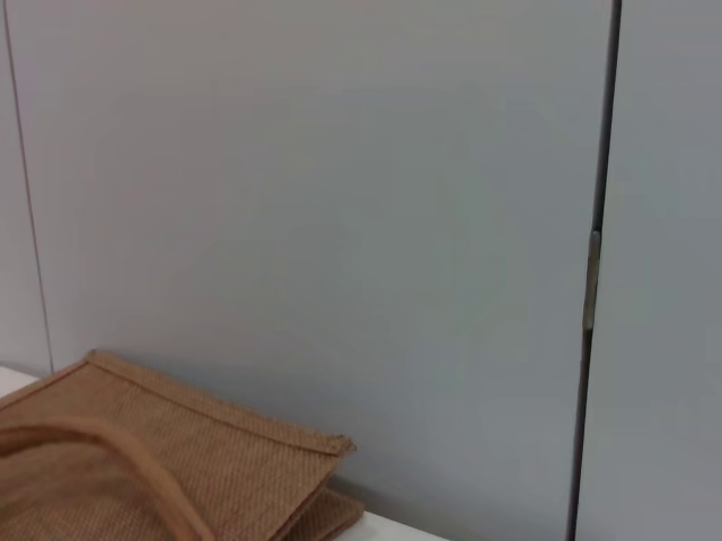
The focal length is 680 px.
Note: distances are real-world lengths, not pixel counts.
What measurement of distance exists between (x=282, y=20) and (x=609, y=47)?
6.65 inches

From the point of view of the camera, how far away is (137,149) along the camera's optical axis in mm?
439

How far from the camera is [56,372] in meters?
0.517

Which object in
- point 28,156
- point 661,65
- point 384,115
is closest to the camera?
point 661,65

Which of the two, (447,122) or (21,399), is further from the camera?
(21,399)

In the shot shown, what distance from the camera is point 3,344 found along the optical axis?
0.560 meters

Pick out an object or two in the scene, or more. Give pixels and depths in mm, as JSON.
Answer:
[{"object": "pale grey wall", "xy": [340, 203], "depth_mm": 379}]

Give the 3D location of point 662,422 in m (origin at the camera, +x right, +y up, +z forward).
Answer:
(0.138, -0.070, 0.323)

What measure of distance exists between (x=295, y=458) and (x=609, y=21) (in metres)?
0.276

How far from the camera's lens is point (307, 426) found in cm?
43.6

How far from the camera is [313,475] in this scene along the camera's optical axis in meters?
0.377

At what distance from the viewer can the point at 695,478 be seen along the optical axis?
323 mm

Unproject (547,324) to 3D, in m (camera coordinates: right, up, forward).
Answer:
(0.089, -0.026, 0.339)

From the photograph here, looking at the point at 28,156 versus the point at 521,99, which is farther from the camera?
the point at 28,156

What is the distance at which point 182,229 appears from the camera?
17.32 inches

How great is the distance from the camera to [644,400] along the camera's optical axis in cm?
32.4

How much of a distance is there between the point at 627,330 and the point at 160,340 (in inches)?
12.20

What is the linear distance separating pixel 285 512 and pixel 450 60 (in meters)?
0.240
